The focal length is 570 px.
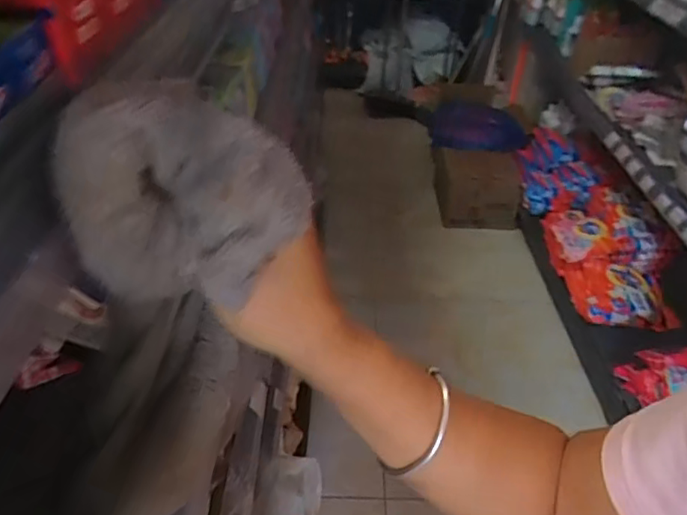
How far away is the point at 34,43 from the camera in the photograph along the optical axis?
0.757ft

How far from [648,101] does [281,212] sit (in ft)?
6.227

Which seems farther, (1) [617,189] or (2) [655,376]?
(1) [617,189]

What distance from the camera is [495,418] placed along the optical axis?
0.359 metres

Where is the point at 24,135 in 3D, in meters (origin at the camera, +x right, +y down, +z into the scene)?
(-0.124, -0.047, 0.220)

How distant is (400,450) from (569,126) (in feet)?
8.314

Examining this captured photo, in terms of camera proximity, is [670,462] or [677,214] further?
[677,214]

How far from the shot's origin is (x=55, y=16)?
0.242 m

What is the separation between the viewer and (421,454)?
0.315 m

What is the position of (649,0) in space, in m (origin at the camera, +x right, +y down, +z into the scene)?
(0.871, -0.733, 1.614)

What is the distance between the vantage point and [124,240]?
0.223 meters

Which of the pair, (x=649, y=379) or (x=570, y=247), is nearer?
(x=649, y=379)

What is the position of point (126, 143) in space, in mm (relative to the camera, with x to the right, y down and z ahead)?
(-80, -42, 208)

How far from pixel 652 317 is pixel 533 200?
722 millimetres

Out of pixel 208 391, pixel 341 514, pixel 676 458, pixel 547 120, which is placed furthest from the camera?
pixel 547 120

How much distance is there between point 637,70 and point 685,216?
0.680 meters

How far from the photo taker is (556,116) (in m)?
2.539

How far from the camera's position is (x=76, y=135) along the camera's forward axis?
0.692 feet

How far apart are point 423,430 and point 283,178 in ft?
0.539

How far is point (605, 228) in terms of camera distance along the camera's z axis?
2.066 meters

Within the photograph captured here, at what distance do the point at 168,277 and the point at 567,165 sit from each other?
2413mm

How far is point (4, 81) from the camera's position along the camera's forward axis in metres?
0.212

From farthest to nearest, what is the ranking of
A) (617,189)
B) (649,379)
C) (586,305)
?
1. (617,189)
2. (586,305)
3. (649,379)
